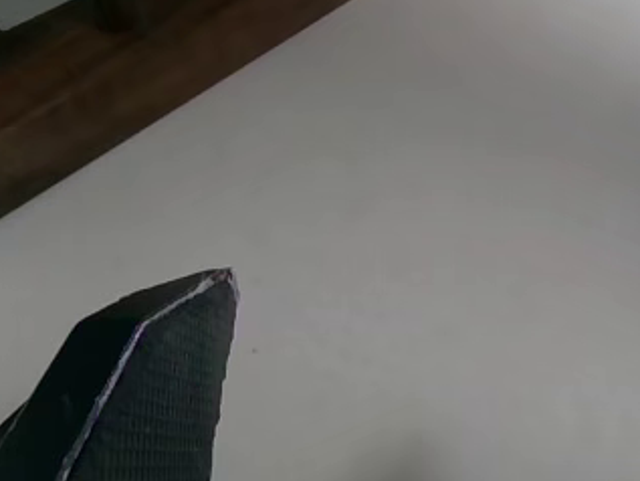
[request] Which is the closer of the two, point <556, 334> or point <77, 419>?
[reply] point <77, 419>
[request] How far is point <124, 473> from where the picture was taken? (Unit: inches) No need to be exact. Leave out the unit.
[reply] 3
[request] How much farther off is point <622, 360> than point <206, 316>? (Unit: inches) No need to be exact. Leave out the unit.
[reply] 2
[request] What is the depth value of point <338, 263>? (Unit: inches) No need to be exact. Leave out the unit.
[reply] 6
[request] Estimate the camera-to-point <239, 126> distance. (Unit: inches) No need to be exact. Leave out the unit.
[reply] 7
